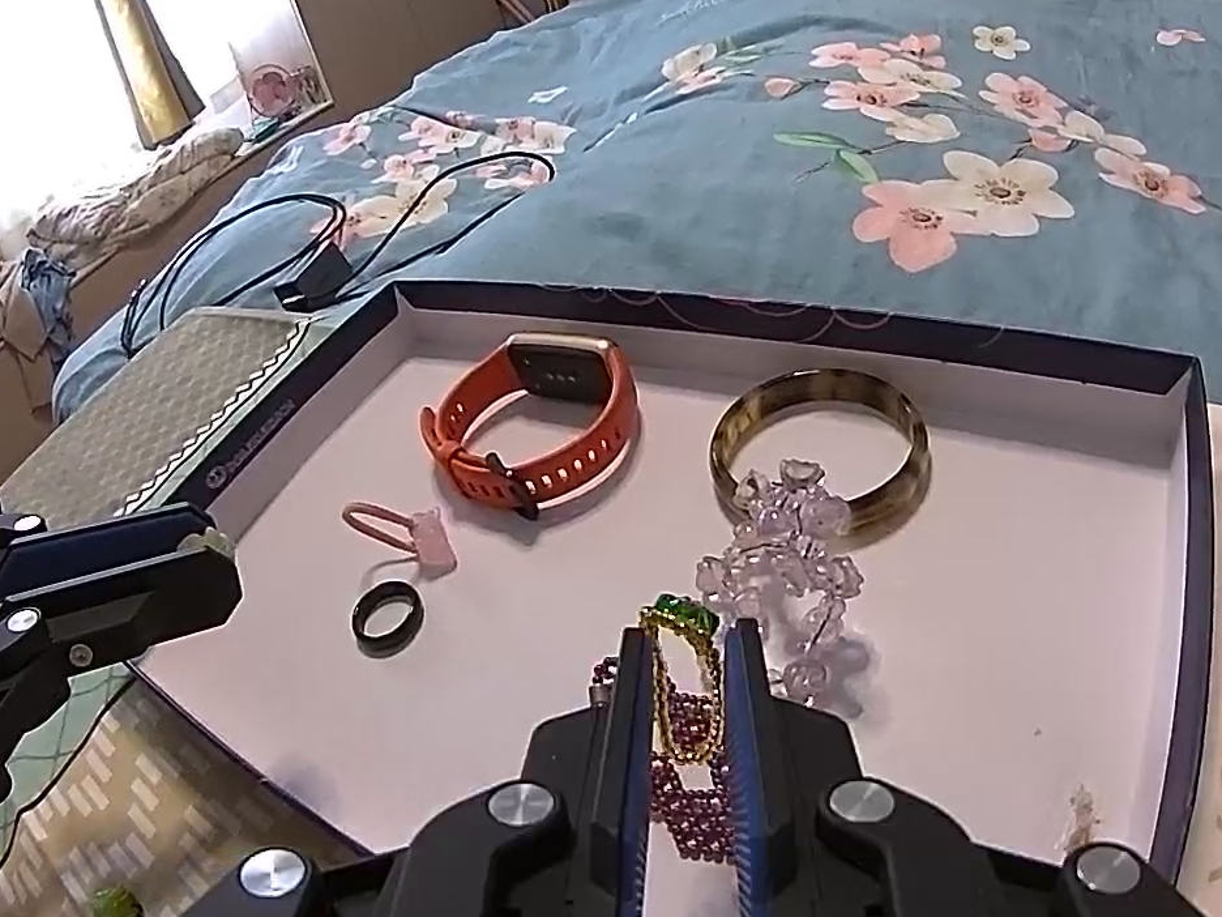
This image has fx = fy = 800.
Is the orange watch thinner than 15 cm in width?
Yes
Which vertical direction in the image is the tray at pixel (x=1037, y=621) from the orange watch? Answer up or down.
Down
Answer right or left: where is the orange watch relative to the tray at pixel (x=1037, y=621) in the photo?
Left
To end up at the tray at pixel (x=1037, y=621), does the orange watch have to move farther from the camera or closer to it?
Closer
